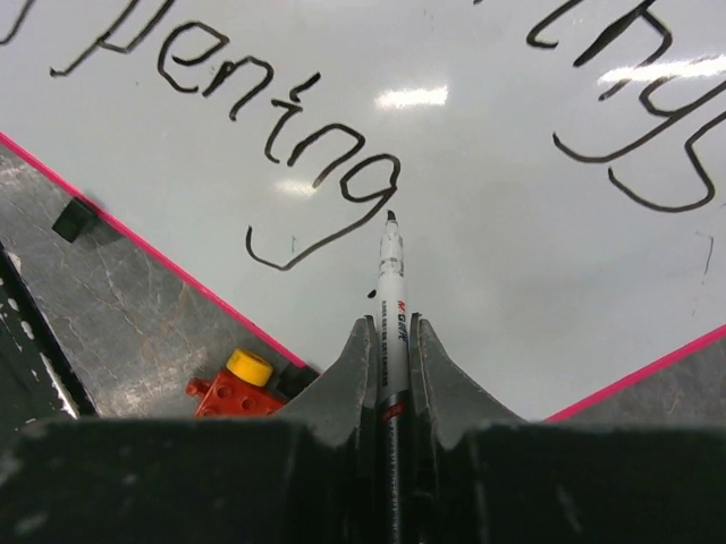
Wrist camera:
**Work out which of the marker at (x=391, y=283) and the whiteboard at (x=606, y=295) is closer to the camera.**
The marker.

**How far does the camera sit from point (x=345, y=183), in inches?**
9.3 in.

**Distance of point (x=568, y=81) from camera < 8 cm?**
No.

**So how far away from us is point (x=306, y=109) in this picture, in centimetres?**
22.2 cm.

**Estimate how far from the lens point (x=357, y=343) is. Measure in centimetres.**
11.4 cm.

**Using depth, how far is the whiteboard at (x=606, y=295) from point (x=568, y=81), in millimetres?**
104 mm.

